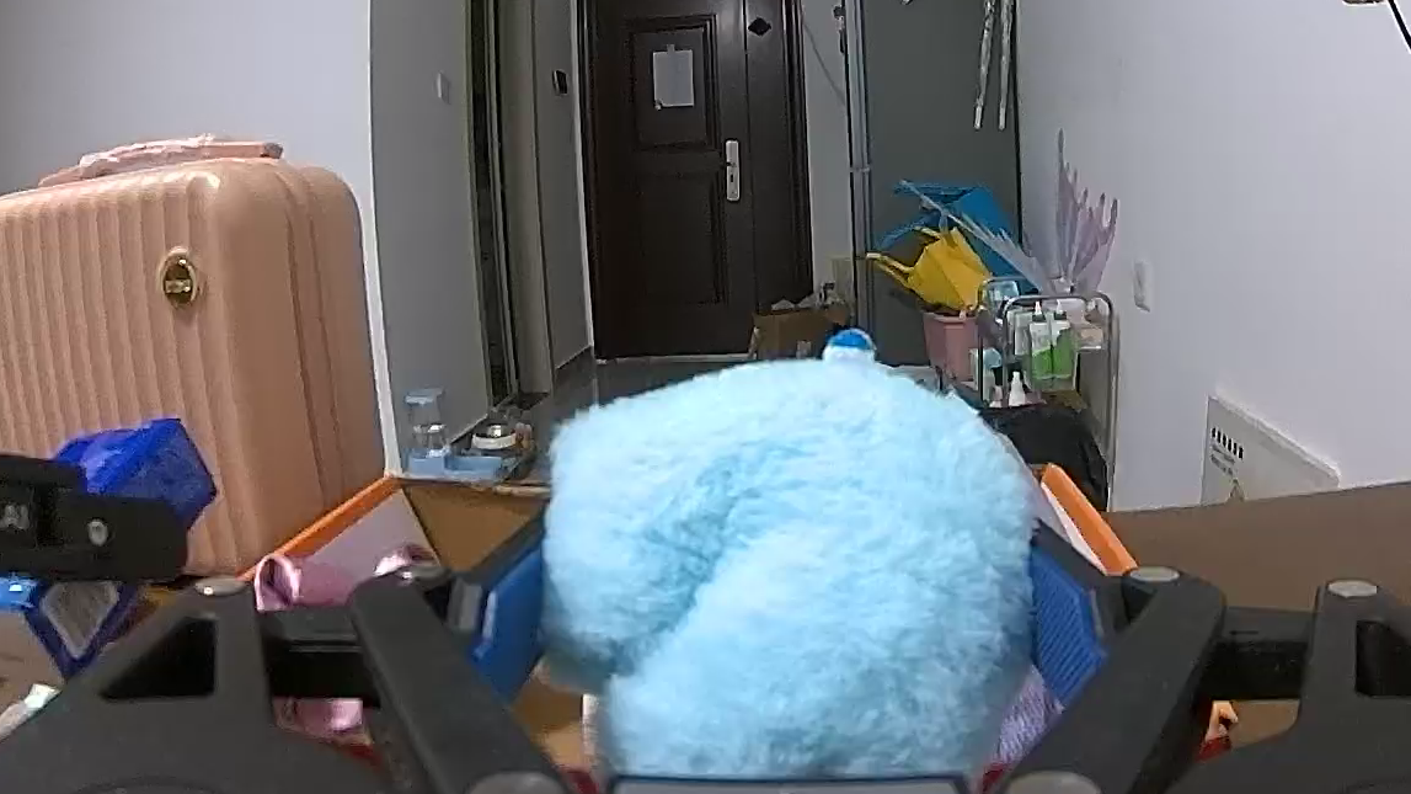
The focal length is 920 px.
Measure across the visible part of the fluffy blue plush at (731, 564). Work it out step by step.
Physical span ~ 6.5 cm
Opposite edges: (545, 568), (1029, 560)
Span in the image = sqrt((1029 - 545)**2 + (568 - 560)**2) = 484 px
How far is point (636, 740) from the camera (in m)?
0.106
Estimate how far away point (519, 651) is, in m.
0.106
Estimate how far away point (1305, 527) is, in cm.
46.9
